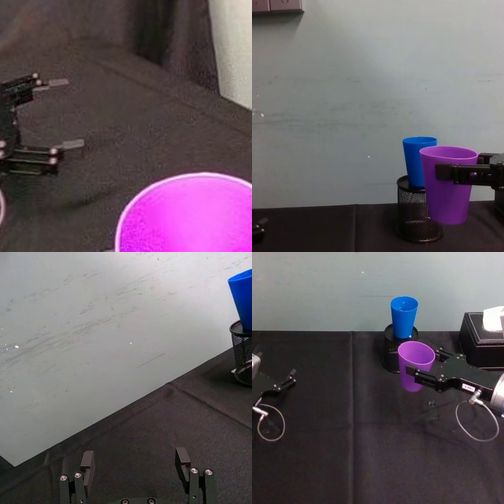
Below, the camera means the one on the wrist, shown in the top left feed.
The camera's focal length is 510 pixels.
the surface at (12, 10) range from camera: 87.2 cm.
distance camera to the surface at (45, 124): 67.3 cm.
depth to the surface at (182, 184): 17.3 cm.
the surface at (108, 147) depth value: 60.3 cm.
true distance the surface at (45, 124) to the surface at (12, 10): 29.3 cm.
farther from lens, the surface at (175, 27) or the surface at (210, 101): The surface at (175, 27).
depth of the surface at (213, 85): 105.1 cm.
